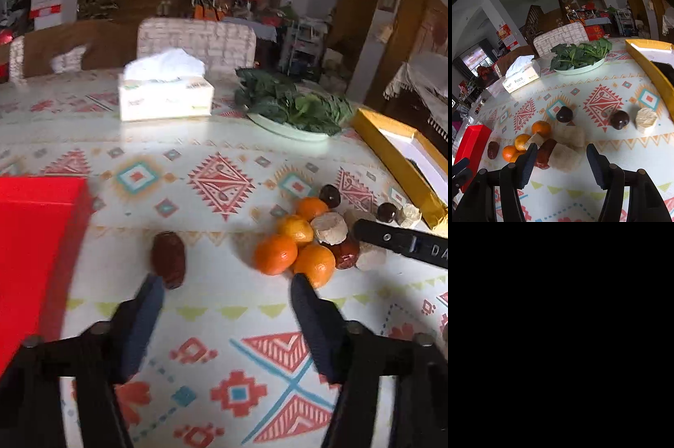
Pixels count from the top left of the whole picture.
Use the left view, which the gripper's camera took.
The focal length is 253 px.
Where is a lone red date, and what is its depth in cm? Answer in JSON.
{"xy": [168, 258], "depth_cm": 17.5}
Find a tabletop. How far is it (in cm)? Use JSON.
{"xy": [228, 345], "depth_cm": 15.9}
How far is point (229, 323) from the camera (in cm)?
17.1
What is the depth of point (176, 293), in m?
0.180
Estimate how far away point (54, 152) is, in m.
0.267
